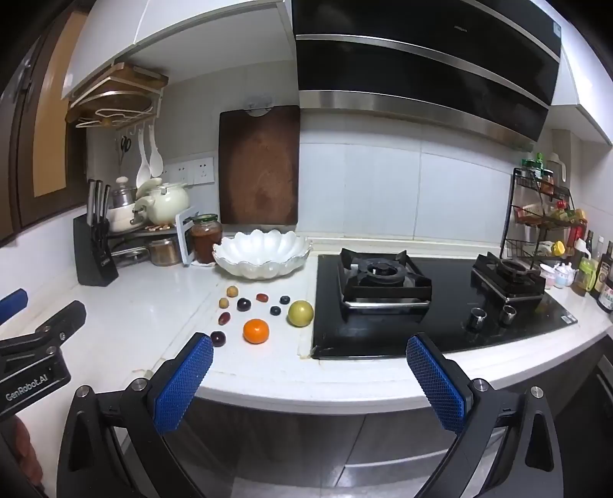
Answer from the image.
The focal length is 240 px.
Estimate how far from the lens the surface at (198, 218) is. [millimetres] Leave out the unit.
650
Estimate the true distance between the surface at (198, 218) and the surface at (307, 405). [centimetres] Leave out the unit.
59.6
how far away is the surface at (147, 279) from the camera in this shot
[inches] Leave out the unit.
23.4
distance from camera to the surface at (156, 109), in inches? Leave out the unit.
21.2
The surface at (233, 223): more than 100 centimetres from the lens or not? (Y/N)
N.
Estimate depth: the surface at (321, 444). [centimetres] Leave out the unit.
36.0
